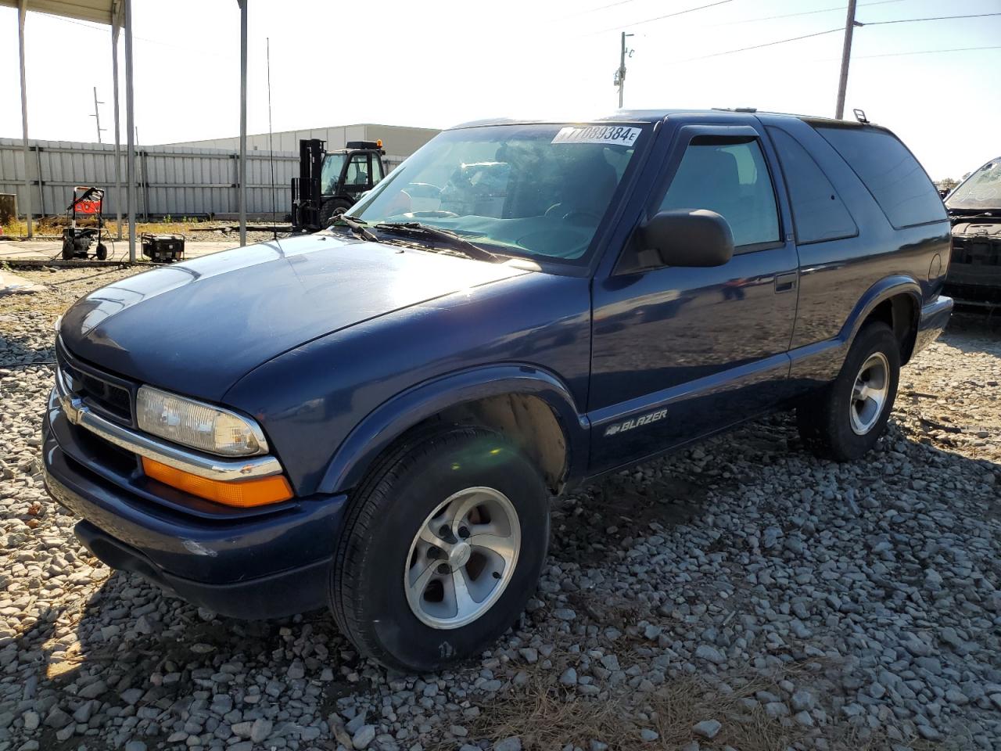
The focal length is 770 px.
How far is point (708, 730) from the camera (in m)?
2.367
